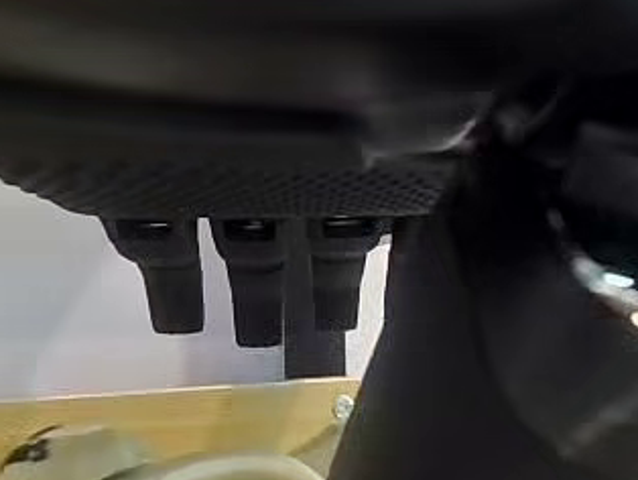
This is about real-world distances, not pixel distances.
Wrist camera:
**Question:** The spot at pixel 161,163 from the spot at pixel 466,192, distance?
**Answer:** 35 millimetres.

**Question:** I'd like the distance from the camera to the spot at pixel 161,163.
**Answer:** 73 millimetres.

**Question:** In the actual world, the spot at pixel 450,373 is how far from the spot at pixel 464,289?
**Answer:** 10 millimetres.

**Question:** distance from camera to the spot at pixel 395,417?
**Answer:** 71 millimetres.

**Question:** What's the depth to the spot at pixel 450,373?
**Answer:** 65 millimetres.

